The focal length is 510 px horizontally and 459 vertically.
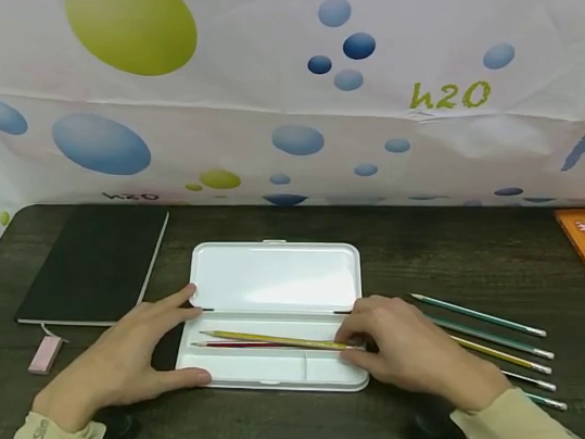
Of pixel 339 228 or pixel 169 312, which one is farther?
pixel 339 228

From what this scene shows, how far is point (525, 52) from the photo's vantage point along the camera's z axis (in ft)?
1.519

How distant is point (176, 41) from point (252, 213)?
35.3cm

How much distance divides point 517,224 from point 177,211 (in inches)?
18.85

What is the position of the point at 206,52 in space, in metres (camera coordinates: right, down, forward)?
(-0.081, -0.174, 0.462)

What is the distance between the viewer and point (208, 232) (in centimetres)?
72.0

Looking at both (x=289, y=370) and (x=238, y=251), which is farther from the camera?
(x=238, y=251)

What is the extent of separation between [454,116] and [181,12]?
0.969ft

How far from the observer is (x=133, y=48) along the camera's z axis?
465mm

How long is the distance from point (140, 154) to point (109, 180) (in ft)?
0.315

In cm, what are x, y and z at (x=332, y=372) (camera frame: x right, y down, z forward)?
(4.1, 17.6, 56.4)

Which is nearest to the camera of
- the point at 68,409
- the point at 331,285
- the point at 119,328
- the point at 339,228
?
the point at 68,409

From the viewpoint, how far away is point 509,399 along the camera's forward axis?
0.451 m

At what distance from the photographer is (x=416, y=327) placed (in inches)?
19.39

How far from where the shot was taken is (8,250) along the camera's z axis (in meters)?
0.685

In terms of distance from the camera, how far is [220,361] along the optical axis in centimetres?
56.7

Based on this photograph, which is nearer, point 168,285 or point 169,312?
point 169,312

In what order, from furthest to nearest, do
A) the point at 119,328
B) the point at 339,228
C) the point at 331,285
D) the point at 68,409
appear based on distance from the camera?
1. the point at 339,228
2. the point at 331,285
3. the point at 119,328
4. the point at 68,409

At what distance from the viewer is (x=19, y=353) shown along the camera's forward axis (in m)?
0.577

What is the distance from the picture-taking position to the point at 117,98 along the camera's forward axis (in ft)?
1.734

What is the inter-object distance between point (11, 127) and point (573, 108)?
24.64 inches

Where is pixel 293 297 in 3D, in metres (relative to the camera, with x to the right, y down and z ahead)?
(0.000, 0.099, 0.611)

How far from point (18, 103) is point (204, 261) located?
0.299m
